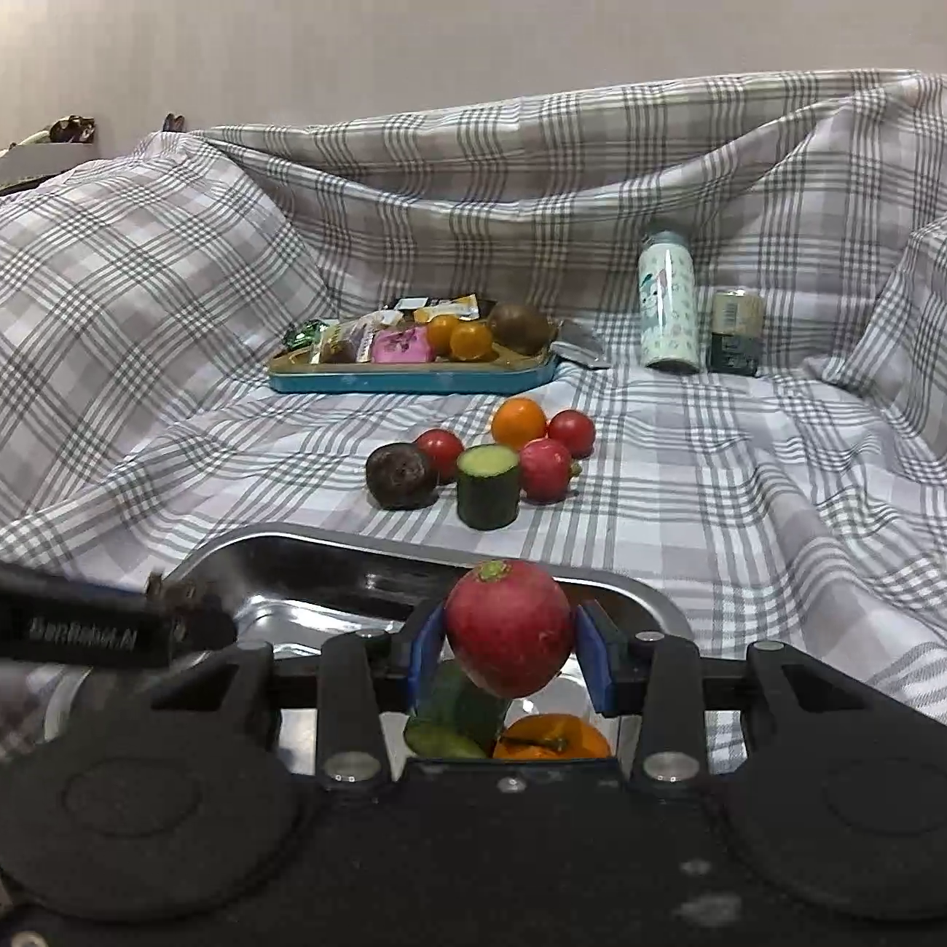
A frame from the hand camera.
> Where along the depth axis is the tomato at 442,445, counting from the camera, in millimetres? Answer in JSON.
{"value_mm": 350}
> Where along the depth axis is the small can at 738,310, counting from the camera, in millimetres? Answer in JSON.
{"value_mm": 529}
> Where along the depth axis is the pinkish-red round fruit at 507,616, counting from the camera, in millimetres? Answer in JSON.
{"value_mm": 130}
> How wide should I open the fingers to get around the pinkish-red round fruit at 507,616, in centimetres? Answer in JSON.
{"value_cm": 3}
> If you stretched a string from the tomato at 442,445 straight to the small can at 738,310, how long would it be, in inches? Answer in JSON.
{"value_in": 15}
